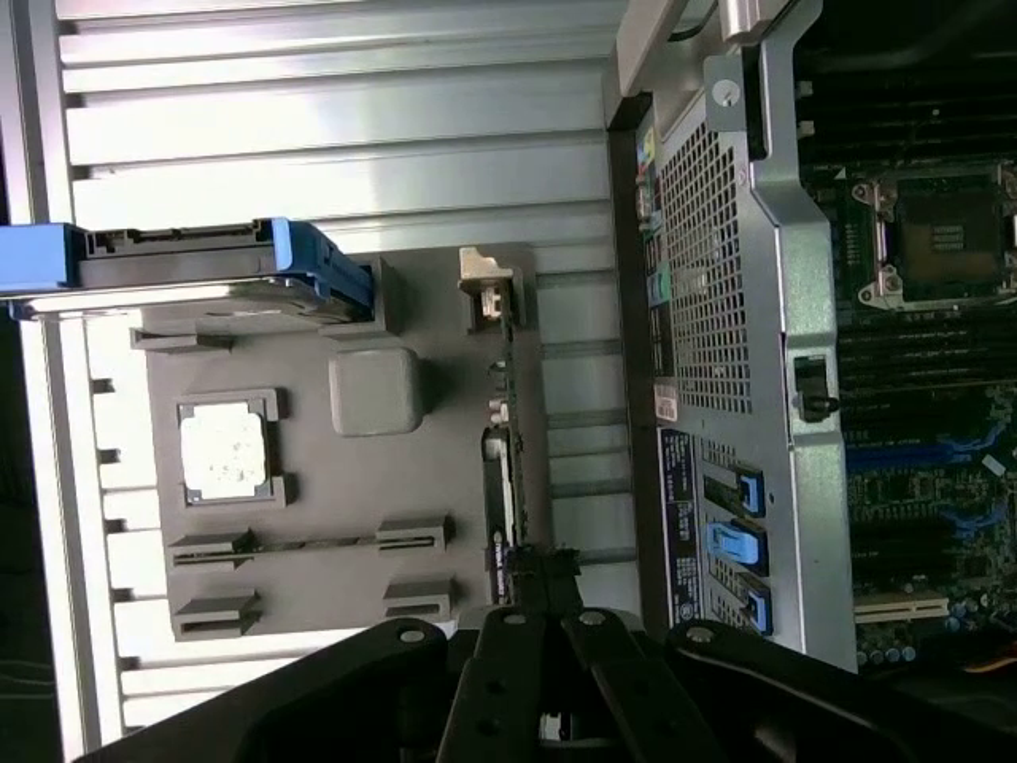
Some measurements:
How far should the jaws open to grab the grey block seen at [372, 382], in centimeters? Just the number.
3.0
